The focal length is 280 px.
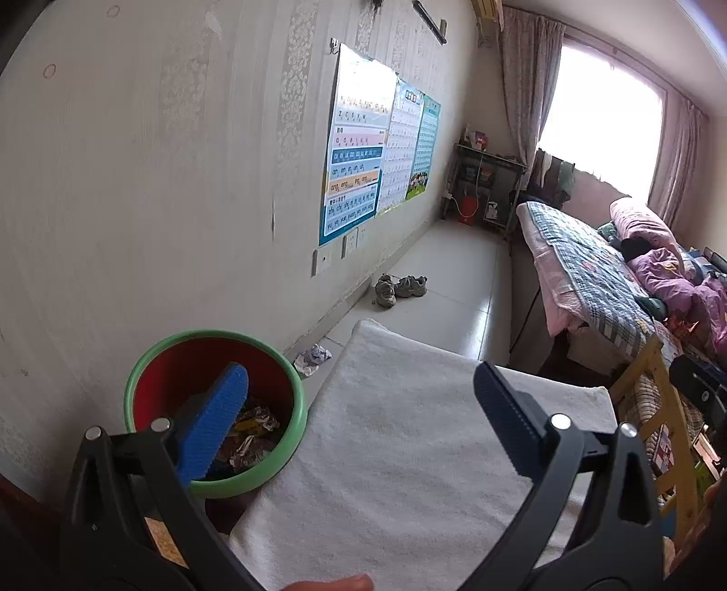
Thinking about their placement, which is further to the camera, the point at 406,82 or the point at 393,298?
the point at 393,298

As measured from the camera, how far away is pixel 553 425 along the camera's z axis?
60 mm

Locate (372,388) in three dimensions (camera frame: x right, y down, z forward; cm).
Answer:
(1.4, 14.3, 37.0)

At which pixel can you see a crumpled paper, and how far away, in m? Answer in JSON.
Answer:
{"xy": [312, 357], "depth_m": 0.952}

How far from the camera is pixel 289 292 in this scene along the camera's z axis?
30.33 inches

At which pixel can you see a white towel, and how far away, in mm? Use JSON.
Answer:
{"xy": [409, 446], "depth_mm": 301}

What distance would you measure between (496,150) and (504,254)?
1.155m

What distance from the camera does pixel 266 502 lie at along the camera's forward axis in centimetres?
21.4

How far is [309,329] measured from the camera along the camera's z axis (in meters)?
0.959

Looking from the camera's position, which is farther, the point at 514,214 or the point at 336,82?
the point at 514,214

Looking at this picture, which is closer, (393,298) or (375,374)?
(375,374)

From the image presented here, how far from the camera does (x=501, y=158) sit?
2.208 meters

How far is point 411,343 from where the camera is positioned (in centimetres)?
45.8

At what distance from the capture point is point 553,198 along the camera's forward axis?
2.198m

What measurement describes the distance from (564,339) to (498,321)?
2.255 ft

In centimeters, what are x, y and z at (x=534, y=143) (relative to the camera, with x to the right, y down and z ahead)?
(162.3, -135.0, 202.6)

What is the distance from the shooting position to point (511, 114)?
2.027 m

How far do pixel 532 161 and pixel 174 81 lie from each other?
2791mm

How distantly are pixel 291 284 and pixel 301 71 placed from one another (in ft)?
1.821
